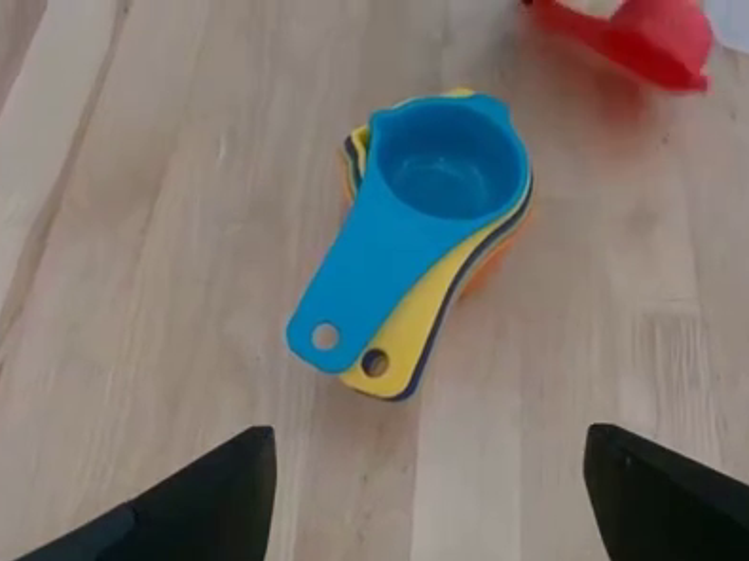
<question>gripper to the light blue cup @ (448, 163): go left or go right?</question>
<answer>Right.</answer>
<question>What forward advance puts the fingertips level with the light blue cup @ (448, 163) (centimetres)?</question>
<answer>About 18 cm.</answer>
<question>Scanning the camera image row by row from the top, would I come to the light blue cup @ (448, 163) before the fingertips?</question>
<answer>Yes.</answer>
